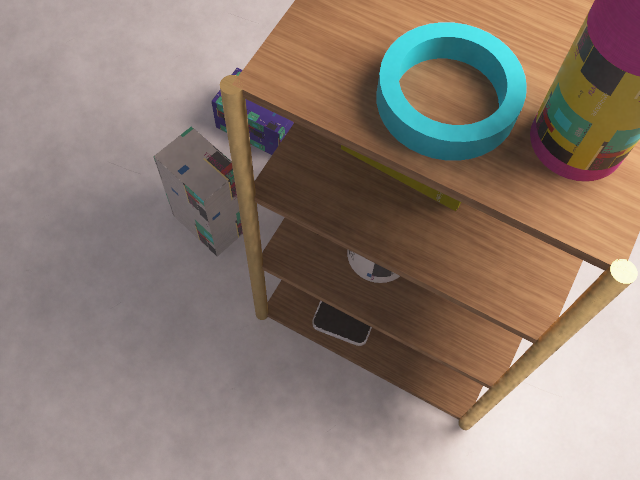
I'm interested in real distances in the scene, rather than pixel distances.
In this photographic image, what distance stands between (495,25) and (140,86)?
71.2cm

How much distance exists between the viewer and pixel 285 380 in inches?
37.18

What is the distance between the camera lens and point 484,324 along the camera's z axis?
0.802 metres

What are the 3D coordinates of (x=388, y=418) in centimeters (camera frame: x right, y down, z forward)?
(8.7, 22.7, 92.7)

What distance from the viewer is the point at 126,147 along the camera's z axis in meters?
1.088

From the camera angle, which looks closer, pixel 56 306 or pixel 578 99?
pixel 578 99

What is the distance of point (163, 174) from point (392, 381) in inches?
15.49

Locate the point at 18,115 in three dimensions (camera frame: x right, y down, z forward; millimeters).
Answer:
(-458, -189, 1107)

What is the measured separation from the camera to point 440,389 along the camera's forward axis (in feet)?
3.066

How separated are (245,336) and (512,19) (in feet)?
1.838

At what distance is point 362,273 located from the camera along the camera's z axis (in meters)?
0.805

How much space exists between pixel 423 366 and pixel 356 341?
3.65 inches

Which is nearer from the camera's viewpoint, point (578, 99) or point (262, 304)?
point (578, 99)

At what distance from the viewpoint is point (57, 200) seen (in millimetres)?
1047

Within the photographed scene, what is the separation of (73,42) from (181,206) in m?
0.400

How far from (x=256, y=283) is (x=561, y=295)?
14.17 inches

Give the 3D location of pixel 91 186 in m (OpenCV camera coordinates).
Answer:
(-0.332, -0.078, 1.058)

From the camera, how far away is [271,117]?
3.397 ft

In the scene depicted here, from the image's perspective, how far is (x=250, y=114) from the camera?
3.401 ft

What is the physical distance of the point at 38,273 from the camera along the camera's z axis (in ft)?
3.275
